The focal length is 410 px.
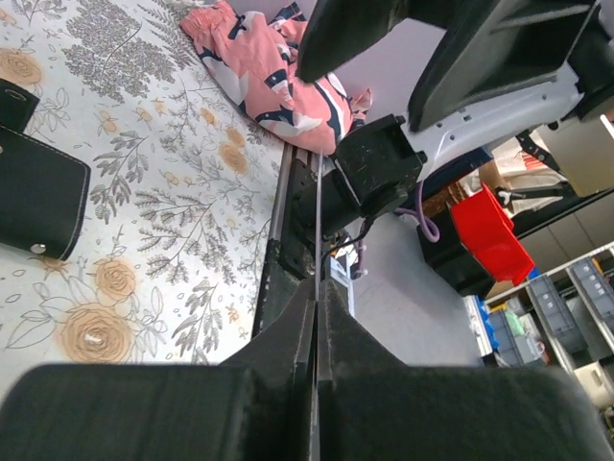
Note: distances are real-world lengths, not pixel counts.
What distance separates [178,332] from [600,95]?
46.6 centimetres

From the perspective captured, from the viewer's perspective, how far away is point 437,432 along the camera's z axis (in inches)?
1.18

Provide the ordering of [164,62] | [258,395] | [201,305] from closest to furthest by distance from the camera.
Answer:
[258,395]
[201,305]
[164,62]

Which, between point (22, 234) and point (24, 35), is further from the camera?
point (24, 35)

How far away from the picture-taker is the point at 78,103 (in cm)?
32.8

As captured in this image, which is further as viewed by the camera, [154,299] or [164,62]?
[164,62]

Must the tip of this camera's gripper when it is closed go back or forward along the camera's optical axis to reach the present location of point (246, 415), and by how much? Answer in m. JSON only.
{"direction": "back", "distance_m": 0.114}

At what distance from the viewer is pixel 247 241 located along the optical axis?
0.397 meters

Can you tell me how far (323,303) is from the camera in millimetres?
114

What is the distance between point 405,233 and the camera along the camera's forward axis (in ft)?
2.532

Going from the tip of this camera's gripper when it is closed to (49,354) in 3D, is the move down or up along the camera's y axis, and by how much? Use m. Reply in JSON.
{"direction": "down", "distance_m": 0.045}

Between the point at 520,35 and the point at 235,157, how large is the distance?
1.169 ft

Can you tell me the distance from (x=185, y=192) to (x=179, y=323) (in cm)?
12.6

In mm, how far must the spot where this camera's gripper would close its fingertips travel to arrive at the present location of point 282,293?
249

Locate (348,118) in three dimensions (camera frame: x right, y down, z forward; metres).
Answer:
(0.063, -0.167, 0.616)

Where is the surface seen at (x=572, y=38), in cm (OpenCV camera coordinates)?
(9.5, -6.9, 14.3)

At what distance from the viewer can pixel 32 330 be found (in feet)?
0.718

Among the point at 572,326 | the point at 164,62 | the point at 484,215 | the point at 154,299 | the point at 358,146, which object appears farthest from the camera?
the point at 572,326

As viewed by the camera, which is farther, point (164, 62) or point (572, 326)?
point (572, 326)

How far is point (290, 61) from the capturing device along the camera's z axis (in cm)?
55.2

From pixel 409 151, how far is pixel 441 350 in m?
0.345

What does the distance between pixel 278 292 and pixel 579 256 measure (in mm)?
4074

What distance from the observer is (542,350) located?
3.414 meters

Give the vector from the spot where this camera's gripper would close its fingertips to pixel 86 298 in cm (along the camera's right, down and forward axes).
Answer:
(-13.5, 2.0, 10.1)

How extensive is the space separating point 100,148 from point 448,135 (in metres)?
0.319

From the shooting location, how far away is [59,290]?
24.0 cm

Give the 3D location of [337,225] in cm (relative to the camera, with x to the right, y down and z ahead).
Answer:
(3.5, -0.6, 46.6)
